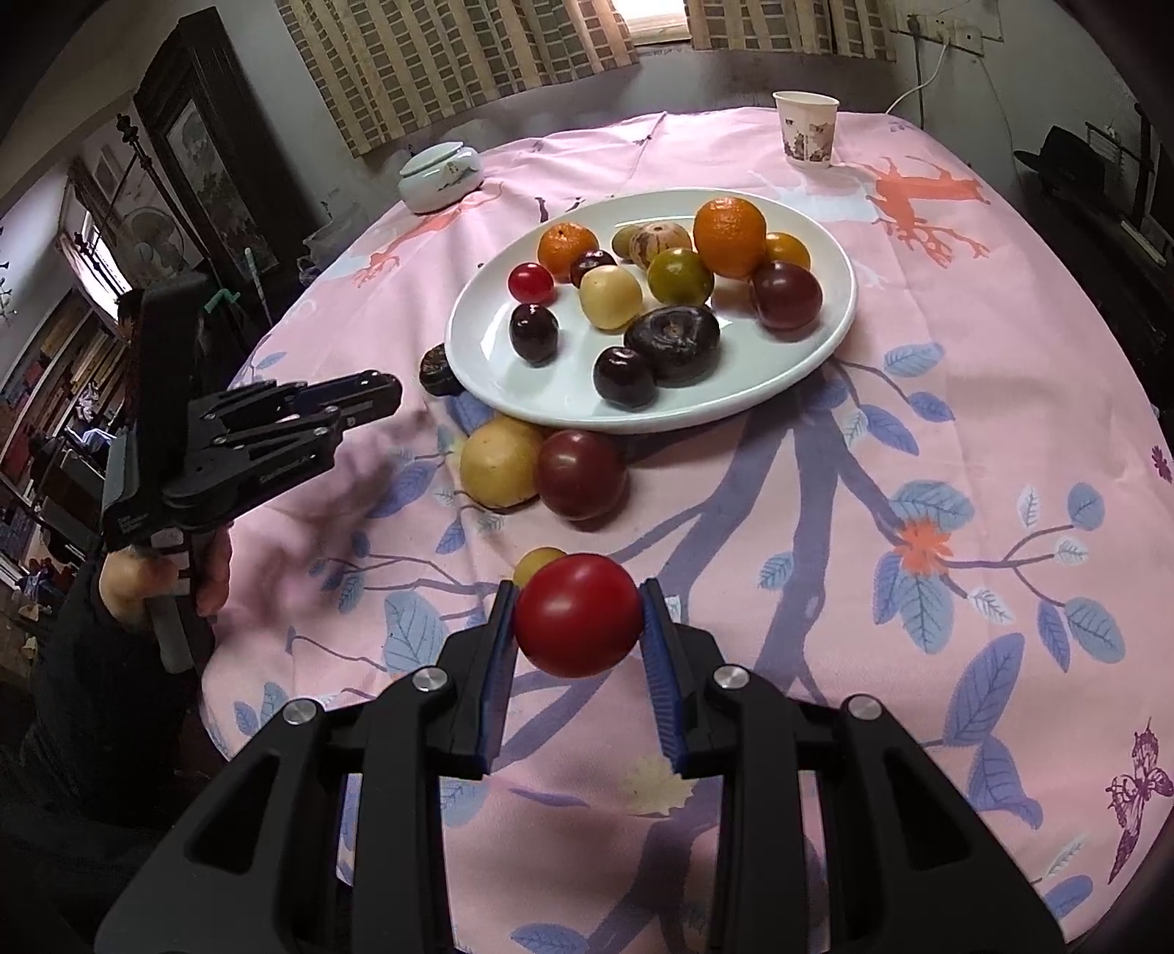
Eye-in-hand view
Q1. Would the centre of the photo get closer to the plate near x=837, y=323 if the plate near x=837, y=323 were nudged slightly rightward?
A1. No.

Q2. Is a small leftward camera yaw a good way to centre the plate near x=837, y=323?
A2. No.

Q3. In a depth map coloured red for near and blue for far, would the red tomato near x=578, y=615 be redder than the big yellow fruit near x=500, y=463?
A3. Yes.

